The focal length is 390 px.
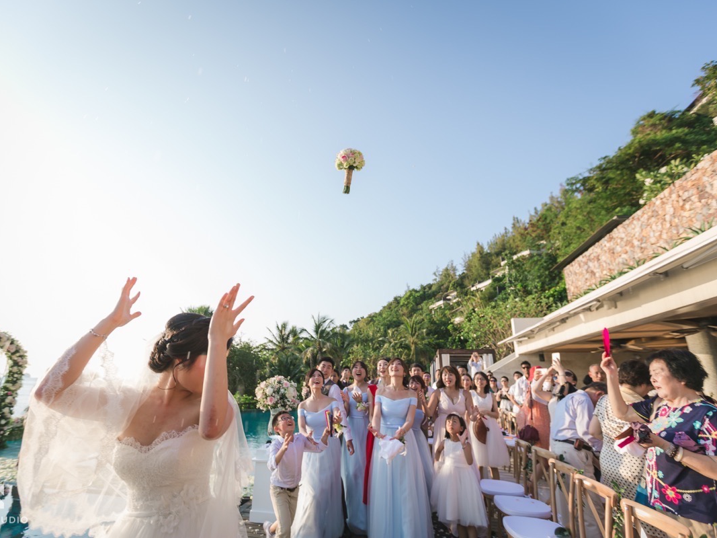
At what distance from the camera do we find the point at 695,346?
8.94m

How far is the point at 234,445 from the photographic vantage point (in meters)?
1.93

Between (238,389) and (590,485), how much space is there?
106 feet

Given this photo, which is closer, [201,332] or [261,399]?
[201,332]

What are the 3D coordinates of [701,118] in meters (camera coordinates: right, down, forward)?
(17.85, -7.81, 20.93)

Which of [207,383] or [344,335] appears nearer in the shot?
[207,383]

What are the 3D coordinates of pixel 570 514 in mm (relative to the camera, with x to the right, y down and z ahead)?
(1748, 2038, 3286)

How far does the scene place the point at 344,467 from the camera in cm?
552

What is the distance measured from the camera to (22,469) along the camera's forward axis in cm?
176

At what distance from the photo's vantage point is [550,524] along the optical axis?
11.1ft

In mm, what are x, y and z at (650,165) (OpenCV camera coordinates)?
(14841, -5278, 20400)

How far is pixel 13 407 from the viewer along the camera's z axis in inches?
317

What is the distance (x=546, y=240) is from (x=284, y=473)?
1662 inches

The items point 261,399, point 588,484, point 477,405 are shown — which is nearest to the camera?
point 588,484

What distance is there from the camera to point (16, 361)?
26.4 ft

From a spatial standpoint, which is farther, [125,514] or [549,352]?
[549,352]

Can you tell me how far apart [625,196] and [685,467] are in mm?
23511

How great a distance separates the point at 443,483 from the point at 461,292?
155ft

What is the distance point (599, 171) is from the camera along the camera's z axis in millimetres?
22562

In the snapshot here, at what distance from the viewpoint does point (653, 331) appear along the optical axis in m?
10.7

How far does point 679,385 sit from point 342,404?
375 centimetres

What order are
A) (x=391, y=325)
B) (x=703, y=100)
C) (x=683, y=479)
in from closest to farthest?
(x=683, y=479) → (x=703, y=100) → (x=391, y=325)

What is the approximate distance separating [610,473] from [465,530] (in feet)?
6.49
